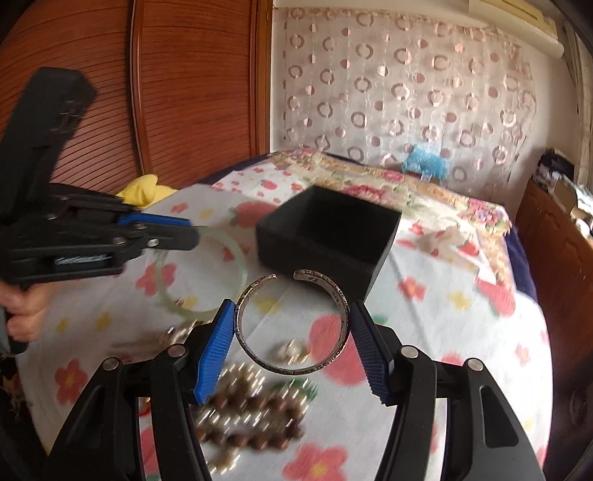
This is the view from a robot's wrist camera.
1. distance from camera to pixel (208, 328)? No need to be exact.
9 cm.
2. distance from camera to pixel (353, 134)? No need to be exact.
189 cm.
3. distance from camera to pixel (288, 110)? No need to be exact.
204 cm.
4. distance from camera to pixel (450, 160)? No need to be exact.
158 cm.
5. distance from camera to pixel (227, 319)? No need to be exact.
10 cm.
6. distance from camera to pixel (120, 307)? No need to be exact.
20 cm.
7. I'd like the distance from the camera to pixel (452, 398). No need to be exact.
5 cm.
